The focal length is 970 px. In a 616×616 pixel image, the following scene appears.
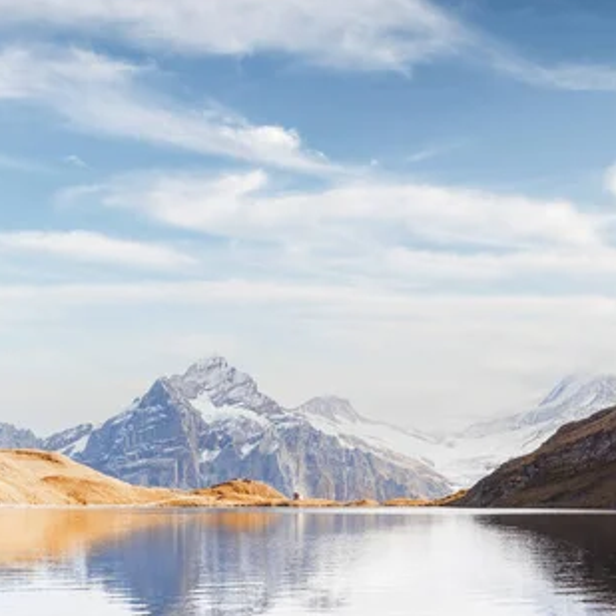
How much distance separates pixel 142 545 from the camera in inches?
2762

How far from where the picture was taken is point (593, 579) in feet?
152

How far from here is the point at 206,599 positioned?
3726cm

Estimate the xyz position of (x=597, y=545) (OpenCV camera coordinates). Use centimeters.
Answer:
(2129, 1766, 7249)

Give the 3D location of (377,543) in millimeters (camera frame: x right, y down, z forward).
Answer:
(5609, 19173, 78300)

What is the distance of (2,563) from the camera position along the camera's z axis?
52.0 meters

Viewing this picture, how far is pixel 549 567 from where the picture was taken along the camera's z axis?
53.7 meters

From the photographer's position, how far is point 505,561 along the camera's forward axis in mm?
58243

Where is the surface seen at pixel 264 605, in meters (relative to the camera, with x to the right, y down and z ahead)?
(-1.66, 11.19, 35.83)

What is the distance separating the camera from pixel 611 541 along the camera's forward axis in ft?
255

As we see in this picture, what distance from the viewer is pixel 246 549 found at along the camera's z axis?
68381 millimetres

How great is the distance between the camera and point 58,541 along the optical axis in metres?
74.8
